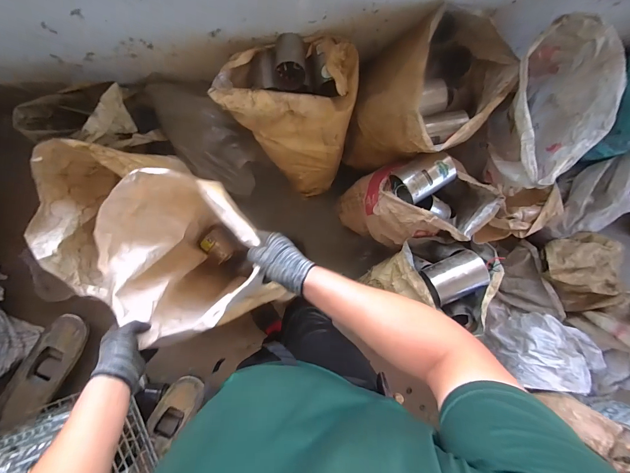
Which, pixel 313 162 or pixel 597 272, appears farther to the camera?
pixel 597 272

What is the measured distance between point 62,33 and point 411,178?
3.438ft

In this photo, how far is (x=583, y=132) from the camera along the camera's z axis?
92.2cm

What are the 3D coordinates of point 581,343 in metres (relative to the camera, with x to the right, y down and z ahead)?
(1.163, 0.466, 1.347)

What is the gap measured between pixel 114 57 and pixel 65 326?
988 millimetres

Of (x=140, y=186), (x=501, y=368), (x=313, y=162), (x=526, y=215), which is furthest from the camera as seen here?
(x=526, y=215)

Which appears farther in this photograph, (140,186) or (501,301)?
(501,301)

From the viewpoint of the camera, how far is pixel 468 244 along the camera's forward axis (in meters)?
1.018

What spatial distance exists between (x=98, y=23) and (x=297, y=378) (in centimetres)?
102.5

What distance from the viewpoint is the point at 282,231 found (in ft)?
4.738

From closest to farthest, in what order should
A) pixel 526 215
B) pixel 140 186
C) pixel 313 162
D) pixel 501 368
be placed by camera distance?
pixel 501 368
pixel 140 186
pixel 313 162
pixel 526 215

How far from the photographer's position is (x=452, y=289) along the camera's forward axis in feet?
2.954

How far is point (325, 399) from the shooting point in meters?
0.365

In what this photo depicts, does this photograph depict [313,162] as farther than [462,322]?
Yes

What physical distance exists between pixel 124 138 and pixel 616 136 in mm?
1955

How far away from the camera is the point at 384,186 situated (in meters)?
1.003

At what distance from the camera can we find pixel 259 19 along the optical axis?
831 mm

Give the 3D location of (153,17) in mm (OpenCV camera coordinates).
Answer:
(-430, -582, 820)

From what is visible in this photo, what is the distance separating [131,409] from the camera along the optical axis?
46.52 inches

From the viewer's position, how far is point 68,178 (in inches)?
32.26

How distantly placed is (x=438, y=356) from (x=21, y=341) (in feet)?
5.130

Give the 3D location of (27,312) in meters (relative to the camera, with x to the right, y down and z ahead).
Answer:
(-1.135, 0.299, 1.217)

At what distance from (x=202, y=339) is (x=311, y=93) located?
1052 millimetres
